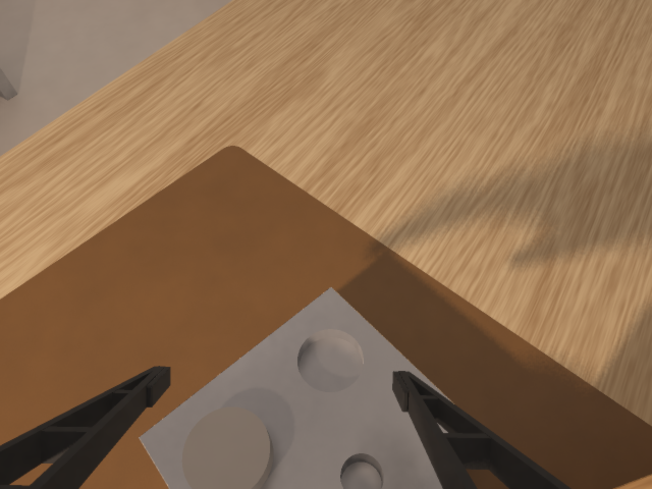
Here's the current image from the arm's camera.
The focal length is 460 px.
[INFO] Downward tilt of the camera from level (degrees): 54
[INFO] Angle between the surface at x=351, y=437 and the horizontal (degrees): 0
